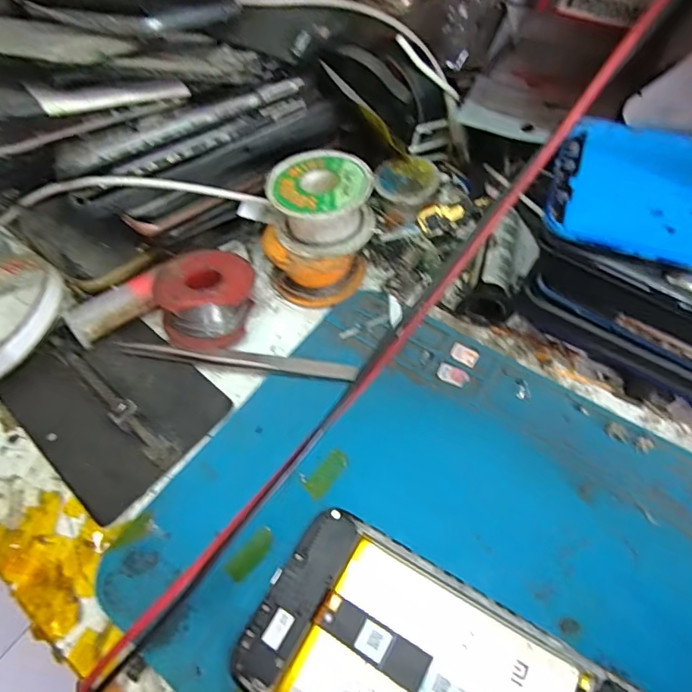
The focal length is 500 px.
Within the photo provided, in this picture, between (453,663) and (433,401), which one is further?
(433,401)

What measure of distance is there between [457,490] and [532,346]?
8.6 centimetres

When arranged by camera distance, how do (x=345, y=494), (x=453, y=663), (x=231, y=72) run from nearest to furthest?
(x=453, y=663) → (x=345, y=494) → (x=231, y=72)

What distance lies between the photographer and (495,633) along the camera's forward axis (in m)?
0.182

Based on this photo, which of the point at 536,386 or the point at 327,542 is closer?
the point at 327,542

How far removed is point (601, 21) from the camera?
31.0 cm

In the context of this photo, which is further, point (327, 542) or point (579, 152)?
point (579, 152)

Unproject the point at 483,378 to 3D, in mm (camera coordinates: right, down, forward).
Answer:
(68, 16, 249)

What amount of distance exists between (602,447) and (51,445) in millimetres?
260

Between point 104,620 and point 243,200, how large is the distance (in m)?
0.219

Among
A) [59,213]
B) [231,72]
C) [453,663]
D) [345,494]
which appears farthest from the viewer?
[59,213]

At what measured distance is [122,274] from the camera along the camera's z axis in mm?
288

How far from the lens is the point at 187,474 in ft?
0.766

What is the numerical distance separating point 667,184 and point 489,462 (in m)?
0.141

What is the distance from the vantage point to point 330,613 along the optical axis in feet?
0.618

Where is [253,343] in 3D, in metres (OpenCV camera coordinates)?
(-0.050, -0.001, 0.273)

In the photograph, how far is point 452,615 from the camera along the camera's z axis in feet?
0.609

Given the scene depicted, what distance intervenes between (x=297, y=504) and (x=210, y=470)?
4.5 cm

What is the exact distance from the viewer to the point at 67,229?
1.013ft

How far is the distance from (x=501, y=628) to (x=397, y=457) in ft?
0.257

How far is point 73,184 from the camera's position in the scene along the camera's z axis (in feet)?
0.898

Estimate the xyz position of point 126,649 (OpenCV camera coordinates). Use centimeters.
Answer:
(-8.2, 11.3, 18.7)

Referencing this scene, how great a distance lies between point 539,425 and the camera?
233mm
